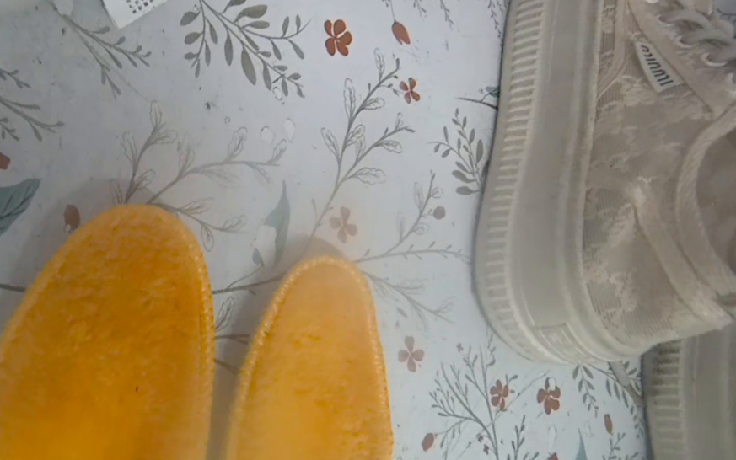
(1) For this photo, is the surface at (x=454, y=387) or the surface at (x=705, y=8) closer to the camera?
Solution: surface at (x=454, y=387)
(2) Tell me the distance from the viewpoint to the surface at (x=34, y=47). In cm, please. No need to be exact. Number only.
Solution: 16
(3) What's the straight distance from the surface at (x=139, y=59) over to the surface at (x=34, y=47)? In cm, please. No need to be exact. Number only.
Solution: 4
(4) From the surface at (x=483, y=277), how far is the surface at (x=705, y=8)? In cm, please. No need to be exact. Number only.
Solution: 18
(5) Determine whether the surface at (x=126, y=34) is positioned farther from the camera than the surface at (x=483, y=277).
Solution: No.
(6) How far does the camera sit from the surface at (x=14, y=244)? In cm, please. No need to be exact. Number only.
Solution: 15
